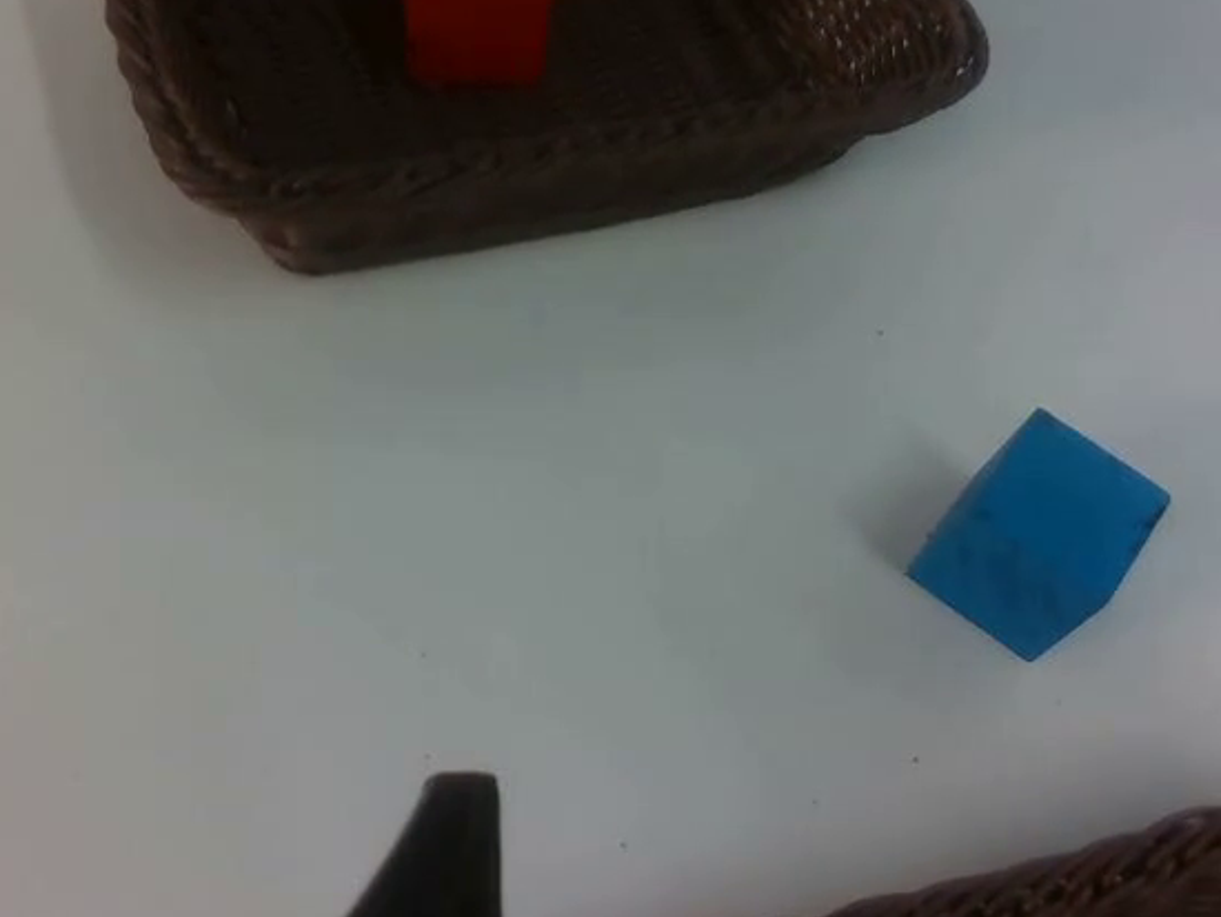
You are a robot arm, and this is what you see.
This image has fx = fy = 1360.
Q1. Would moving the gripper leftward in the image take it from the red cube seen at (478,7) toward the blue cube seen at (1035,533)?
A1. No.

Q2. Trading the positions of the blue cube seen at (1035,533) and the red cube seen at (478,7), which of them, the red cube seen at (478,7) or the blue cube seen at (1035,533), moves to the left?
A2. The blue cube.

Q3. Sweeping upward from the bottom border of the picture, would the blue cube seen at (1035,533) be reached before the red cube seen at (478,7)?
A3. Yes.

